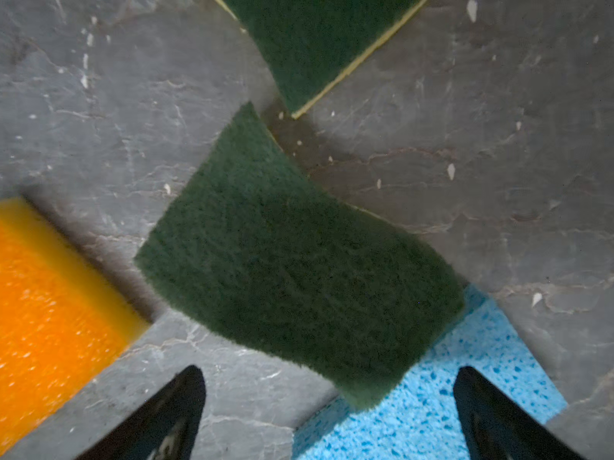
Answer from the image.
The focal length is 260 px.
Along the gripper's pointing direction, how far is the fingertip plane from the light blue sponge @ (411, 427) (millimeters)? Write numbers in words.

Nine millimetres.

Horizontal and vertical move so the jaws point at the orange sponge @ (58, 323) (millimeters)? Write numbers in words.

Ninety-eight millimetres left and sixteen millimetres up.

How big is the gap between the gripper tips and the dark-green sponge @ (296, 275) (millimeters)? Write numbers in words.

Thirty-seven millimetres.

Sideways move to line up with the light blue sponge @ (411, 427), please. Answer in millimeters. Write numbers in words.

Forty-one millimetres right.

